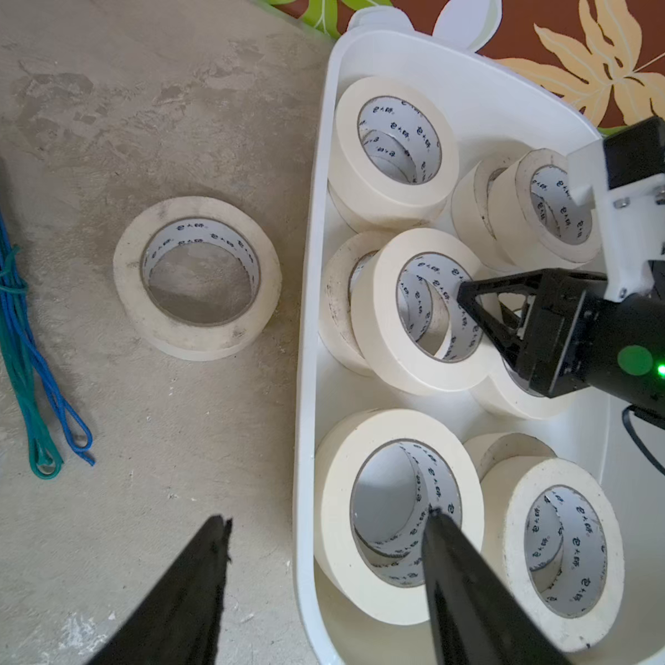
You're trying to reach the top art tape at pixel (375, 322). Move left or right?
right
Tool tip moves 30 centimetres along its heading. Still short of the top art tape at pixel (375, 322) afterwards?
No.
